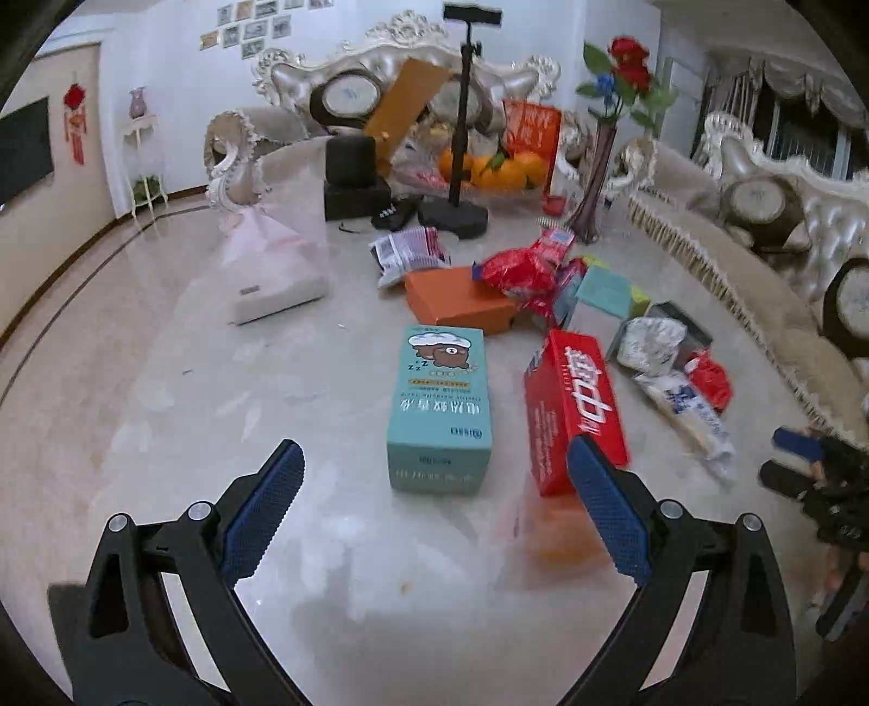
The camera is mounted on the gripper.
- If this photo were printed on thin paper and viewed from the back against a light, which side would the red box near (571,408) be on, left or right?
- Left
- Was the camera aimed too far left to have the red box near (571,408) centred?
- Yes
